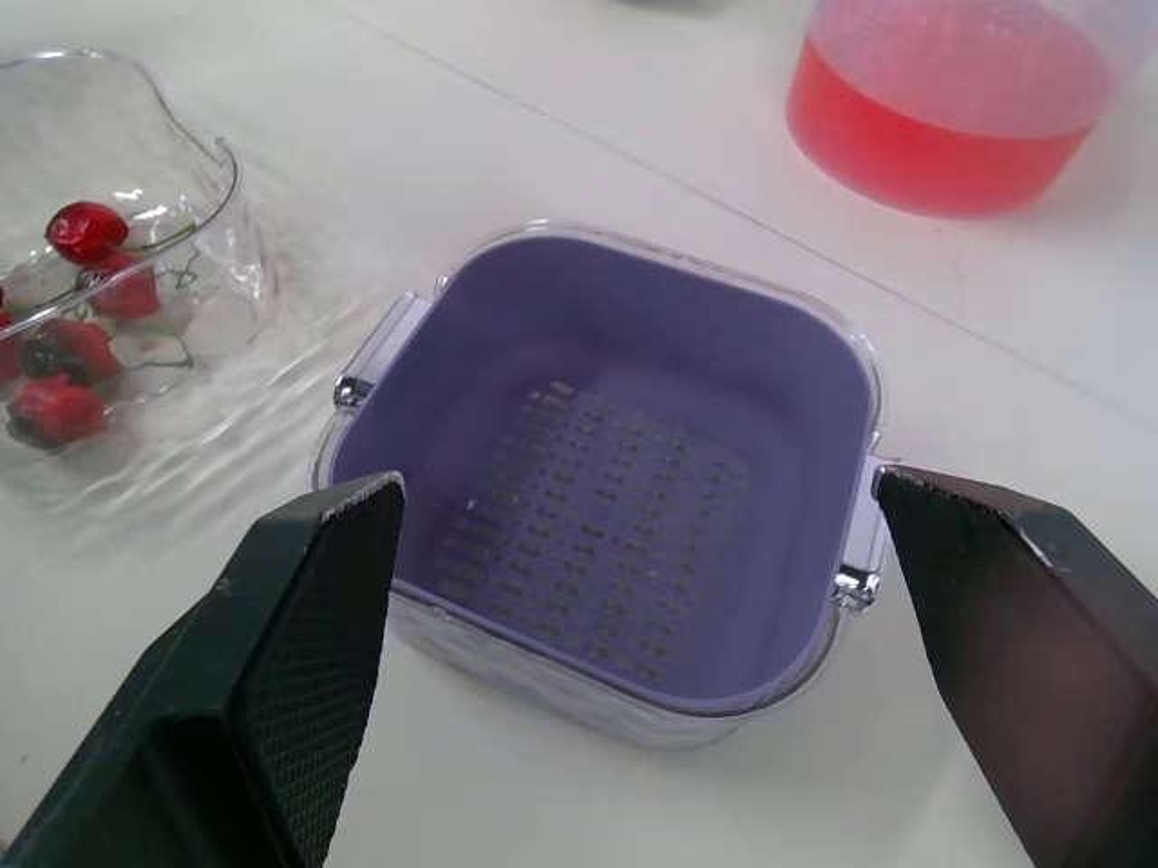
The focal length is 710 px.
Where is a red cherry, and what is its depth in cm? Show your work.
Position in the image: (85, 230)
Edge pixels: (62, 255), (109, 208)
Span in the image = sqrt((109 - 62)^2 + (255 - 208)^2) = 66 px
Actual span ≈ 3.0 cm
Distance from the camera = focal length * actual span / span in the image = 710 * 3.0 / 66 = 32.3 cm
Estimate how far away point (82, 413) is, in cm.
28.0
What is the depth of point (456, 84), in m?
0.428
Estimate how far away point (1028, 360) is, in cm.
32.4
